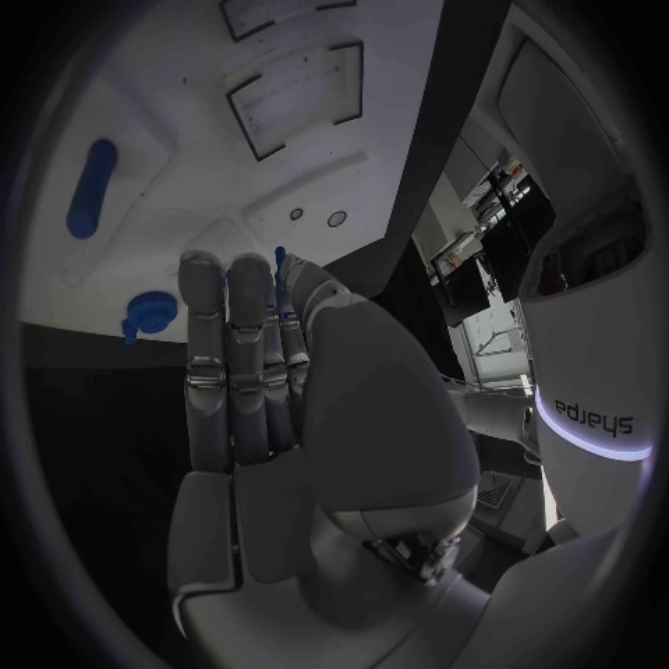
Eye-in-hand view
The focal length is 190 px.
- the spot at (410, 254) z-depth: 1.389 m
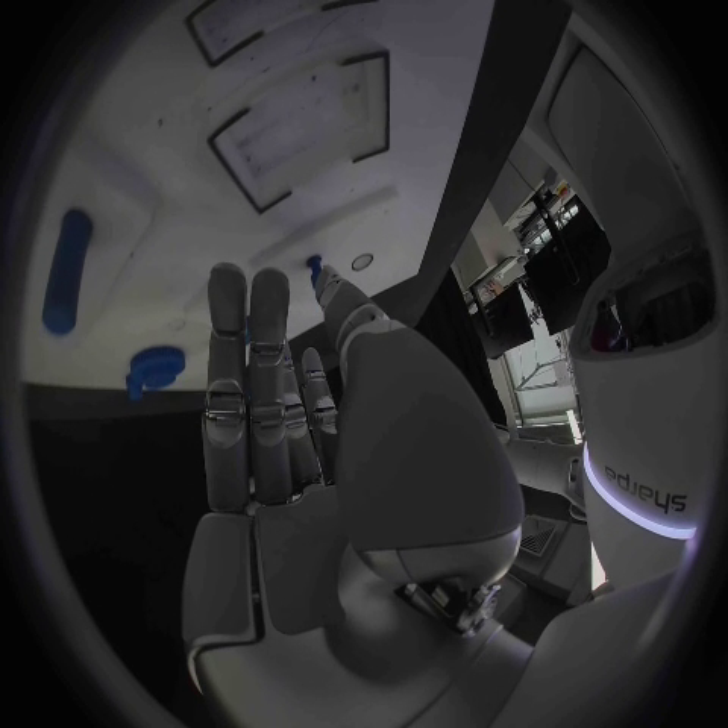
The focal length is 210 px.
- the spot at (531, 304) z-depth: 2.337 m
